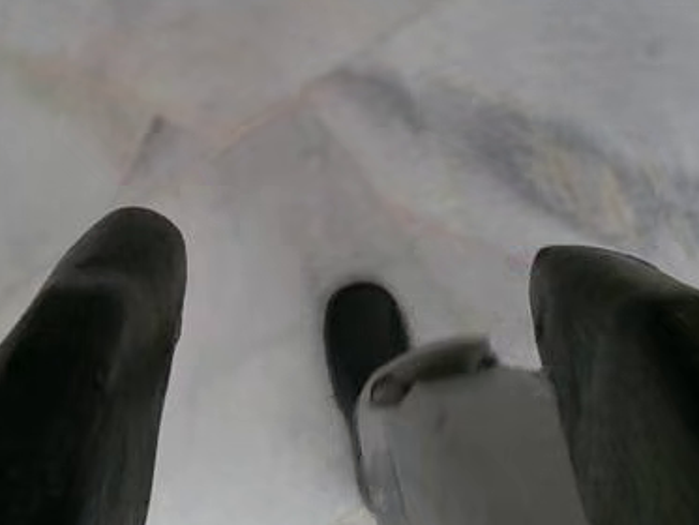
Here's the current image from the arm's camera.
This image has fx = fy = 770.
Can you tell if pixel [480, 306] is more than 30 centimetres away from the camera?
yep
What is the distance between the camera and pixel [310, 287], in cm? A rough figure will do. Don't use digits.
sixty-three centimetres
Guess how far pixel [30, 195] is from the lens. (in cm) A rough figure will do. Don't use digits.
sixty-one centimetres
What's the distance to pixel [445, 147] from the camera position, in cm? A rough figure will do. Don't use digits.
sixty-three centimetres
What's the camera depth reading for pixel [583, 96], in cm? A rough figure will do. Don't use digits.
sixty-three centimetres
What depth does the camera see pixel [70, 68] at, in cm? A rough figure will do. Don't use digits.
sixty-one centimetres
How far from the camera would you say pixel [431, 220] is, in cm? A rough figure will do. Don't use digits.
sixty-three centimetres
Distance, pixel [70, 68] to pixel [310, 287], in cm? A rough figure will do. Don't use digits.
twenty-seven centimetres
